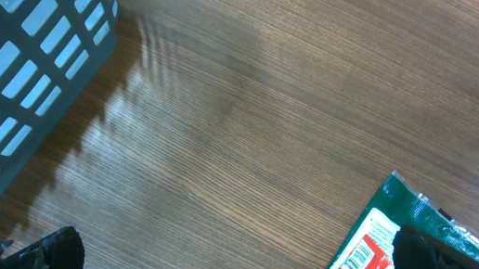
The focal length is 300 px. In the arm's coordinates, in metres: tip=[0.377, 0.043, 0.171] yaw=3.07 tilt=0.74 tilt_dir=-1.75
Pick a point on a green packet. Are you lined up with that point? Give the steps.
Green packet: pixel (399, 207)
Going straight down, the gripper lands at: (216, 230)
Offset right in the image ≈ 0.176 m
Offset up in the image ≈ 0.024 m
Image right, in the arm's axes = (cos(yaw), sin(yaw)) = (cos(3.07), sin(3.07)) = (-0.997, 0.072)
Image up, in the arm's axes = (-sin(yaw), cos(yaw)) = (-0.072, -0.997)
Move = offset right × image right + offset up × image up = 0.176 × (-0.997, 0.072) + 0.024 × (-0.072, -0.997) = (-0.177, -0.011) m
New position = tip + move = (0.377, 0.043) + (-0.177, -0.011) = (0.200, 0.032) m
Distance to move = √((-0.177)² + (-0.011)²) = 0.177 m
Lined up (within 0.02 m)? 0.177 ≥ 0.02, so no
